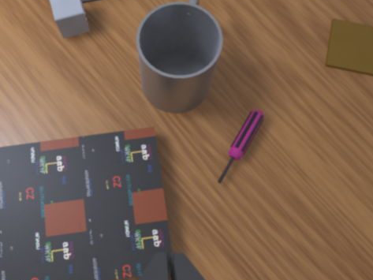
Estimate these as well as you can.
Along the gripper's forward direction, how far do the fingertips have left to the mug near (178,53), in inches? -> 13.9
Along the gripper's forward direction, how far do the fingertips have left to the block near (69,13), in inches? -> 14.2
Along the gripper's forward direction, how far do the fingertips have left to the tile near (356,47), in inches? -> 13.9
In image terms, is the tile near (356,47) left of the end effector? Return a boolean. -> false
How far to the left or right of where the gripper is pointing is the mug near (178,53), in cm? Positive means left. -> -2.5
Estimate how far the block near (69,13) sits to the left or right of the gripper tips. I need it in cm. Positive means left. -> 11.0
